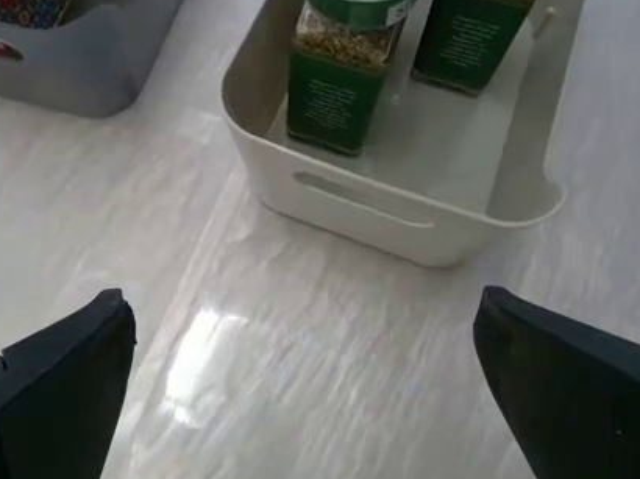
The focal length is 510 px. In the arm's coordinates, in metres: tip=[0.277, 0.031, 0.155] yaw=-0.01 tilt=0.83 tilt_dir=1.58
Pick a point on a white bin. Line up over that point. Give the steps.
White bin: pixel (409, 223)
Where the gripper would land: (284, 409)
Error right in the picture ~ 0.050 m
Error up in the picture ~ 0.064 m
Picture right, in the arm's axes = (cos(yaw), sin(yaw)) = (cos(-0.01), sin(-0.01)) = (1.000, -0.010)
Picture up, in the arm's axes = (-sin(yaw), cos(yaw)) = (0.010, 1.000)
Move = error right * picture right + error up * picture up = 0.050 * (1.000, -0.010) + 0.064 * (0.010, 1.000) = (0.051, 0.064) m
New position = tip + move = (0.277, 0.031) + (0.051, 0.064) = (0.328, 0.095) m
Length of the move = sqrt(0.051**2 + 0.064**2) = 0.082 m
Lined up before moving (within 0.02 m)? 0.082 >= 0.02, so no
